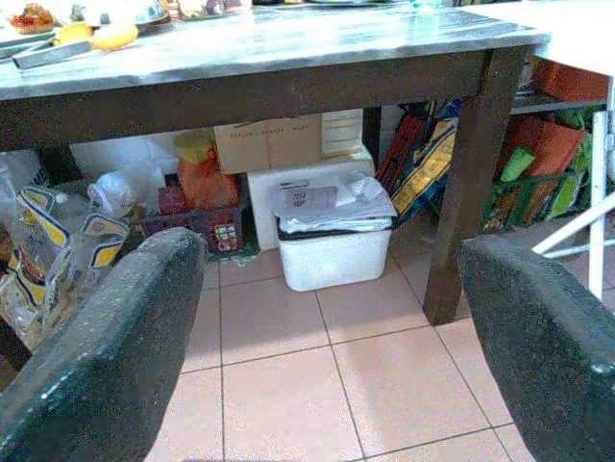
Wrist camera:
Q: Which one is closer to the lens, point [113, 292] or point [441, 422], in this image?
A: Pretty sure it's point [113, 292].
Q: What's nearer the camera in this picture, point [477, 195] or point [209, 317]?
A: Going with point [477, 195].
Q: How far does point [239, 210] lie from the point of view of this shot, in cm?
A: The camera is 113.9 cm from point [239, 210].
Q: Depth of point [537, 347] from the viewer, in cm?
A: I'd estimate 7.0 cm.
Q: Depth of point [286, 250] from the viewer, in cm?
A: 98.0 cm from the camera.
